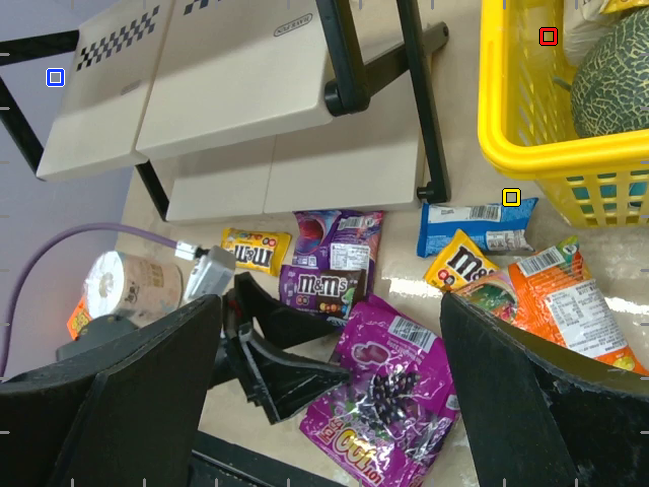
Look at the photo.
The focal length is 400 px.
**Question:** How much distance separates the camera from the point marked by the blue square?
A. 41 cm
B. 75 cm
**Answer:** B

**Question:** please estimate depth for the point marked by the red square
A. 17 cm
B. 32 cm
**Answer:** B

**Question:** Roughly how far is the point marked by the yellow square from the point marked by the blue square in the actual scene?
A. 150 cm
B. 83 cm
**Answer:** B

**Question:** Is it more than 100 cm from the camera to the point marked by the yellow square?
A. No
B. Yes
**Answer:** A

